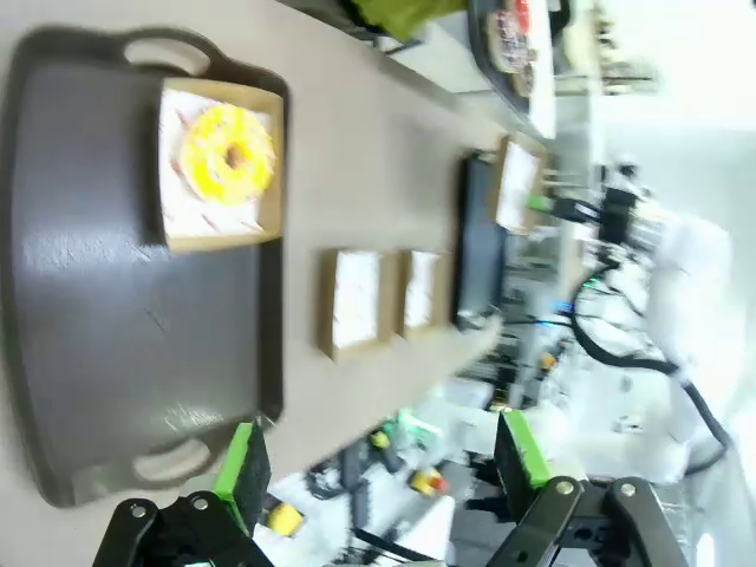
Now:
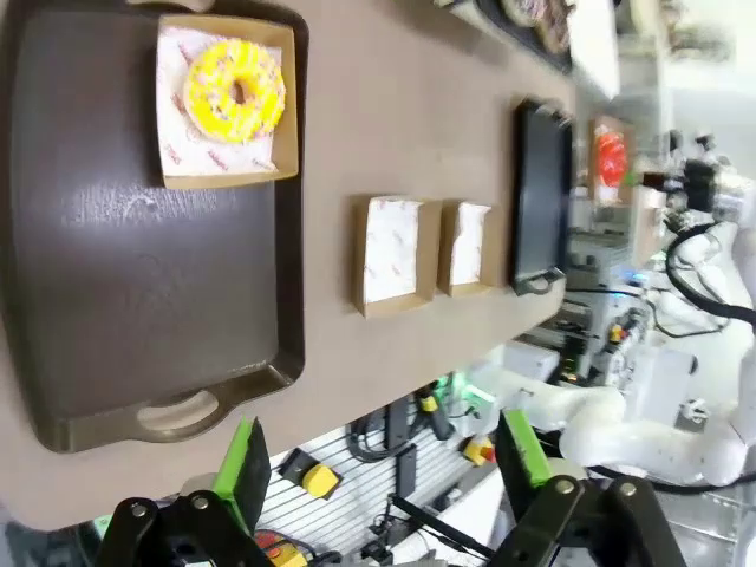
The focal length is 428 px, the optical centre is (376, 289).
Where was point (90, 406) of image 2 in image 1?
[90, 459]
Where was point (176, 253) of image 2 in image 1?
[170, 309]
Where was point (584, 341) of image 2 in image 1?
[515, 371]
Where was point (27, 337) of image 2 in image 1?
[29, 392]
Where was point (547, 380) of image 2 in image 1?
[486, 409]
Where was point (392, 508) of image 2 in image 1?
[354, 540]
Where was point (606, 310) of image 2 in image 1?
[535, 339]
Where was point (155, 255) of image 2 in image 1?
[151, 311]
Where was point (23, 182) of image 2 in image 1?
[25, 236]
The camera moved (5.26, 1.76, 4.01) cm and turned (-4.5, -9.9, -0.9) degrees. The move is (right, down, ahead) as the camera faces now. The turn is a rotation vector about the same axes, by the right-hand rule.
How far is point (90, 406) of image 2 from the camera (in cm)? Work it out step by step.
Match in image 1: (90, 459)
Lens distortion: too large to triangulate
Estimated depth ≈ 31.1 cm
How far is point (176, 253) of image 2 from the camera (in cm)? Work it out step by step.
Match in image 1: (170, 309)
Lens distortion: too large to triangulate
Estimated depth ≈ 34.9 cm
